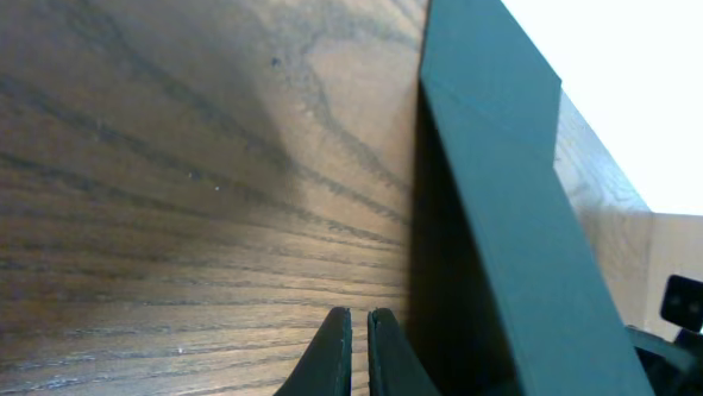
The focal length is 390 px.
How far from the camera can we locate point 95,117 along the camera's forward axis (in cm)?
9.4

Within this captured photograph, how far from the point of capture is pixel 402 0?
176 millimetres

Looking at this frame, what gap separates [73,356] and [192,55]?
3.23 inches

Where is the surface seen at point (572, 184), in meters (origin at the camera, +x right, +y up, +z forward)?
(0.232, 0.014, 0.395)

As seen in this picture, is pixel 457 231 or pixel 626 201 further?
pixel 626 201

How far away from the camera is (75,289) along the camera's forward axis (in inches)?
3.66

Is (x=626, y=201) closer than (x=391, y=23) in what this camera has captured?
No

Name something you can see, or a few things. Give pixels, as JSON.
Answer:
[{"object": "container wall", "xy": [515, 215]}]

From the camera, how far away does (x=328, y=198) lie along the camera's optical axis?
5.91 inches

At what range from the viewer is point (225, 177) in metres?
0.119

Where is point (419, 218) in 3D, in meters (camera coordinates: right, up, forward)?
(0.034, -0.010, 0.195)

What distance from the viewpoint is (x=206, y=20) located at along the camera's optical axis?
0.366 feet

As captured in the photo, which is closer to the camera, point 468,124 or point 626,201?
point 468,124

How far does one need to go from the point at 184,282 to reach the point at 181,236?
1.3 cm

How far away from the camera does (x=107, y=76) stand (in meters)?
0.095

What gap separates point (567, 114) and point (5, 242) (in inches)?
16.52

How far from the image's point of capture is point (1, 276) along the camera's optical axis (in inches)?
3.30

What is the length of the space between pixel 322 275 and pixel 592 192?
0.442 meters
